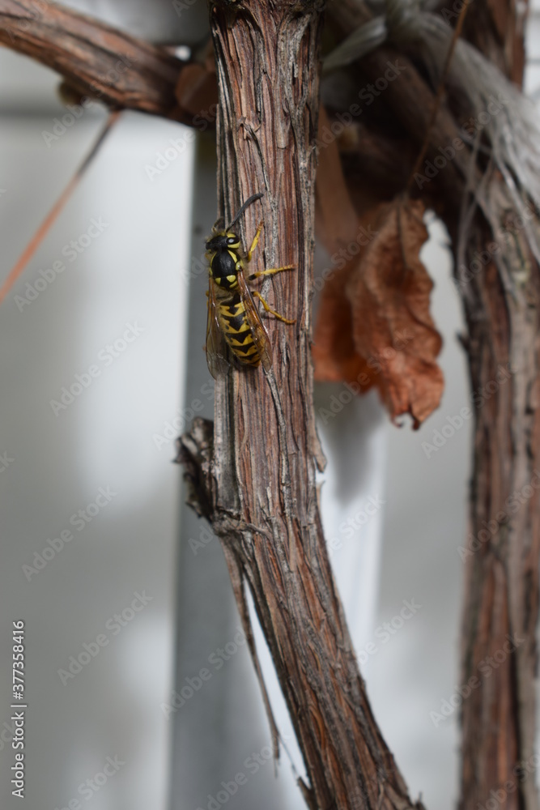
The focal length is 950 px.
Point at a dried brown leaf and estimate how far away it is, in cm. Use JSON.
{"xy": [384, 317], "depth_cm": 11.5}
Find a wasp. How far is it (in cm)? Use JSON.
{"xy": [236, 300], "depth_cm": 9.3}
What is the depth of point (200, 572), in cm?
12.5
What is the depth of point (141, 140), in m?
0.126
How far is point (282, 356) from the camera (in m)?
0.087
